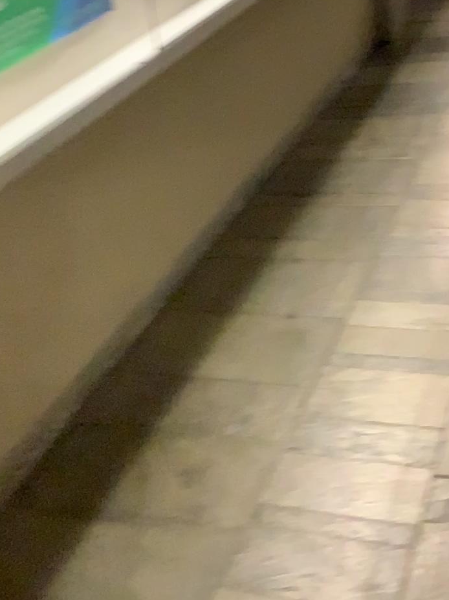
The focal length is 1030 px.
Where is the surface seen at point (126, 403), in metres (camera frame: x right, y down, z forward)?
(-0.25, 0.26, 2.60)

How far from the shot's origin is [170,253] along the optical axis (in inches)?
122

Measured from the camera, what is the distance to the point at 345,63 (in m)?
4.80

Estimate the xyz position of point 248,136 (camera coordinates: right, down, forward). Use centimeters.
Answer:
(9, -59, 369)

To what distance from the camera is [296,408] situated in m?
2.50

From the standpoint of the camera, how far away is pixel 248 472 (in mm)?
2302

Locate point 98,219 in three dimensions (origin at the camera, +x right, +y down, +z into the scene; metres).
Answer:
(-0.33, -0.21, 2.66)

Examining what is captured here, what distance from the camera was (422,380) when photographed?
2536 mm

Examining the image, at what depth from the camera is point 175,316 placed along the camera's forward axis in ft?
9.74

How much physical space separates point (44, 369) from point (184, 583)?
66 centimetres

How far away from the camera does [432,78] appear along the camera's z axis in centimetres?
475

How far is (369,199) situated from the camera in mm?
3560

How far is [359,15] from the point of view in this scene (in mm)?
4940
